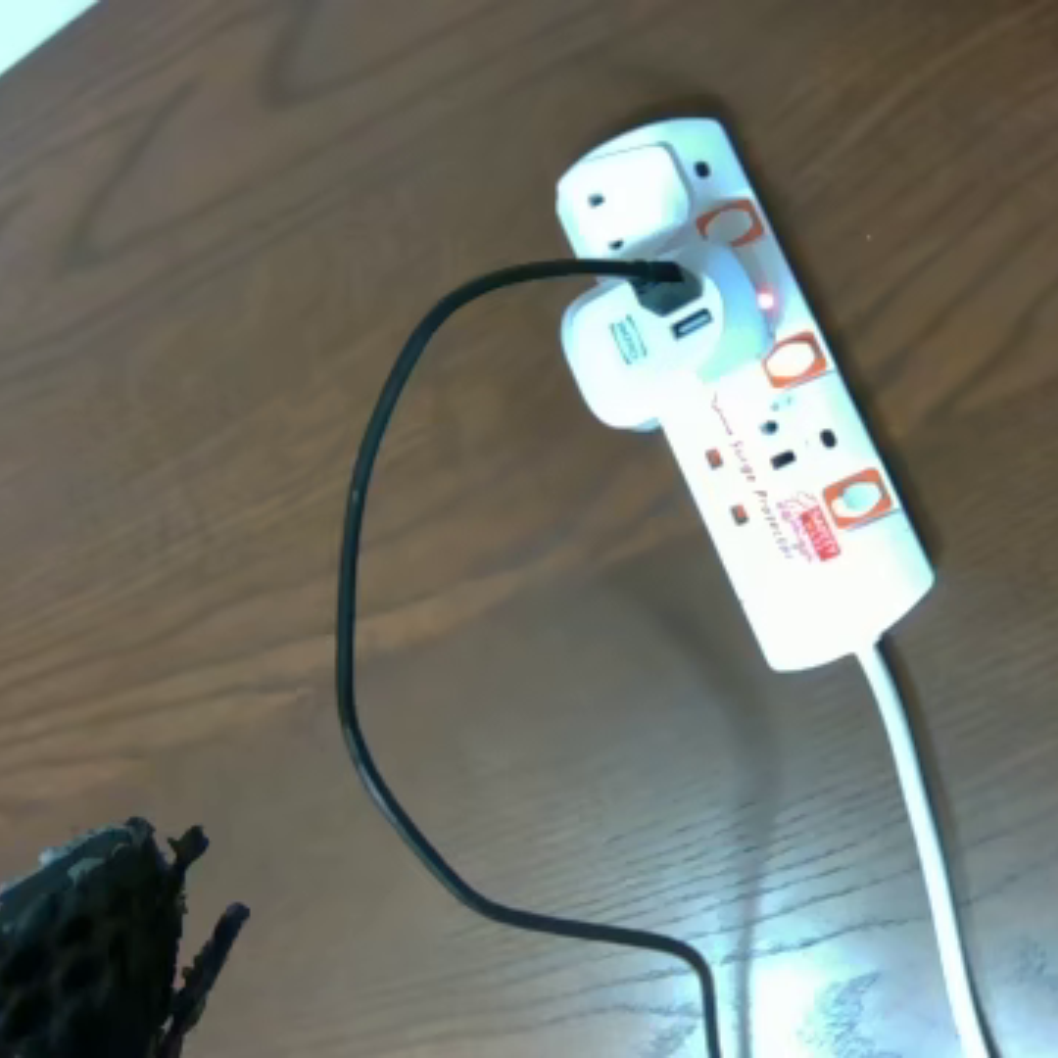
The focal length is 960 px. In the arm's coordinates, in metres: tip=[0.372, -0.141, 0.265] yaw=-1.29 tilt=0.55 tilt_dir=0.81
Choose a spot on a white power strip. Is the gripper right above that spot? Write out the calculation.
White power strip: at (827, 583)
Where the gripper would land: (831, 650)
Error right in the image ≈ 0.000 m
Error up in the image ≈ 0.024 m
Image right, in the arm's axes = (cos(yaw), sin(yaw)) = (cos(-1.29), sin(-1.29)) = (0.277, -0.961)
Image up, in the arm's axes = (-sin(yaw), cos(yaw)) = (0.961, 0.277)
Move = error right · image right + error up · image up = 0.000 · (0.277, -0.961) + 0.024 · (0.961, 0.277) = (0.023, 0.007) m
Goal = tip + move = (0.372, -0.141) + (0.023, 0.007) = (0.395, -0.134) m
Distance to move = √(0.023² + 0.007²) = 0.024 m
Lined up (within 0.02 m)? 0.024 ≥ 0.02, so no
